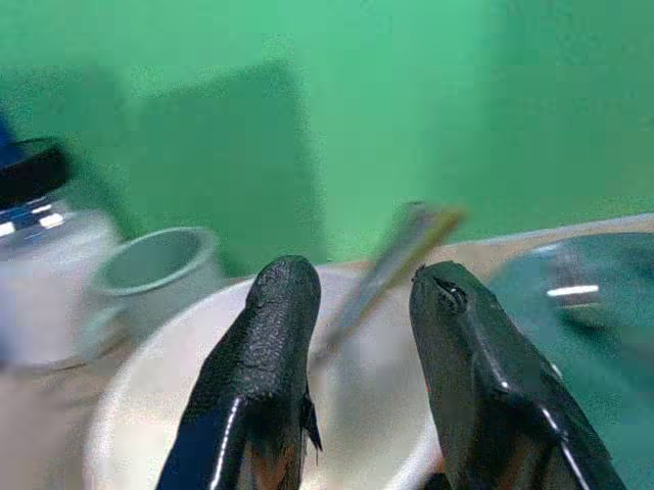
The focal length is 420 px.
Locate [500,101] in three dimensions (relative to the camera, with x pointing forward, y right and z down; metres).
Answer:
(0.327, 0.133, -0.114)

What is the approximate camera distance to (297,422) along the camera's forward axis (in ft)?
0.230

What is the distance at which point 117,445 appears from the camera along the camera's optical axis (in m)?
0.181

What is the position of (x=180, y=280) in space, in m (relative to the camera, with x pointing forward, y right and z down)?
(0.268, -0.097, 0.022)

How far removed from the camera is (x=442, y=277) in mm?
86

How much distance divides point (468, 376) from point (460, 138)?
1.011ft

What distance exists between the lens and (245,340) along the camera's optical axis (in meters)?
0.067

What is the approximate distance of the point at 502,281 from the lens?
27.7cm

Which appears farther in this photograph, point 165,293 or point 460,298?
point 165,293

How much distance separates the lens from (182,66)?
0.312m

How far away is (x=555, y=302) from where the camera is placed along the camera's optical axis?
27.3 cm

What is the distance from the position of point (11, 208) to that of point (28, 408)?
144mm

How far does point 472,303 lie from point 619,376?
0.212 m

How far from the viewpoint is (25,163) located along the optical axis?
26.7cm

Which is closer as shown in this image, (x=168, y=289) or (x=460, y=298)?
(x=460, y=298)

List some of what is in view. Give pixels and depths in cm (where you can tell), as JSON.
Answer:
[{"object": "spoon", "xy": [383, 265], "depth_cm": 23.3}, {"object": "white bowl", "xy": [154, 409], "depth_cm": 21.0}, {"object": "pale green cup", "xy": [148, 270]}]

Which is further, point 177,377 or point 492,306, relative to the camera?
point 177,377

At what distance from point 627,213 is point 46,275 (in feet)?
1.562
